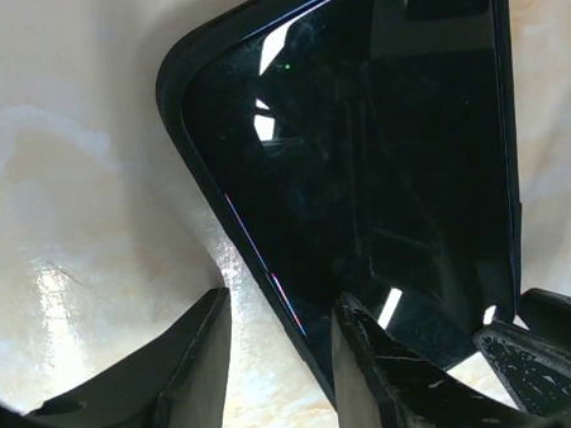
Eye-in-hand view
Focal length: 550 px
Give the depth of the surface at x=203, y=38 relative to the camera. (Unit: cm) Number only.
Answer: 10.2
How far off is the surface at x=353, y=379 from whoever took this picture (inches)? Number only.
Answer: 3.8
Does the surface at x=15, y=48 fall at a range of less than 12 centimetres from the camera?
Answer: yep
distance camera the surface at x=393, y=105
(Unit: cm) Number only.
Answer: 12.4
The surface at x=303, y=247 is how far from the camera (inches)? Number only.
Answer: 5.4
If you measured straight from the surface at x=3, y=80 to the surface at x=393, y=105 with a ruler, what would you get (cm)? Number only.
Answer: 7.9
